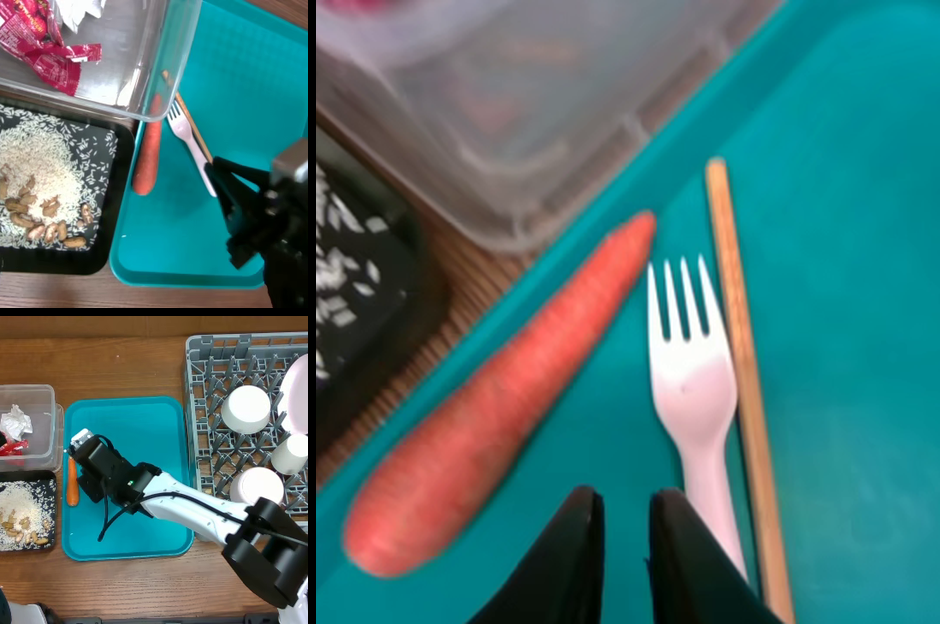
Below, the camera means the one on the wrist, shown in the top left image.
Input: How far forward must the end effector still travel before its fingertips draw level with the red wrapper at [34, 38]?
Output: 23.2 cm
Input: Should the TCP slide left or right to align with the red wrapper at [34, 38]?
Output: Left
